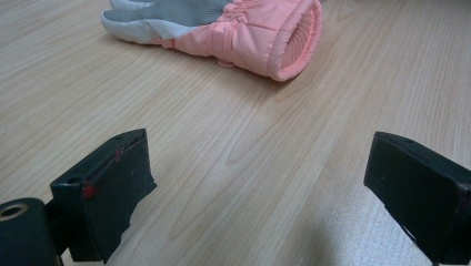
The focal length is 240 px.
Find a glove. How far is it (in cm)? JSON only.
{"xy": [259, 34], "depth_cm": 16.0}
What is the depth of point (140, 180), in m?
0.085
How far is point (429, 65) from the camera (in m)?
0.185
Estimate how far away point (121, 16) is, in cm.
21.4
